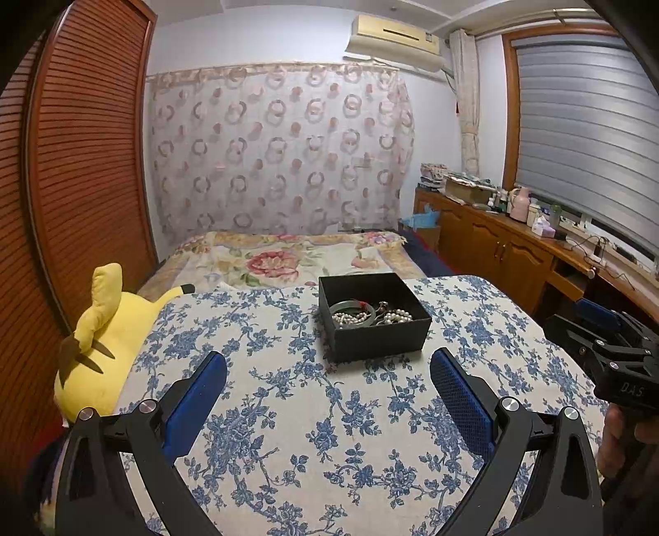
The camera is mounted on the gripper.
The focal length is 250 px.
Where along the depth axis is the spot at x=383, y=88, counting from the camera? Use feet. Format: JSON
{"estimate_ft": 5.6}
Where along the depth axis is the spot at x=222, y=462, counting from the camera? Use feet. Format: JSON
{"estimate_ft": 0.6}
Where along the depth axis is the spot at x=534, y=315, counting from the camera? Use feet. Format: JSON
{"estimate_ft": 3.7}
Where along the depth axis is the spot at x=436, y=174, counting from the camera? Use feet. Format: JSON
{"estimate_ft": 6.6}
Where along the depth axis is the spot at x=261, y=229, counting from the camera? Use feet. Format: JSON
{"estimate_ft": 7.0}
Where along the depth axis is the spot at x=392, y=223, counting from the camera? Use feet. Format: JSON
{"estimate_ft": 7.6}
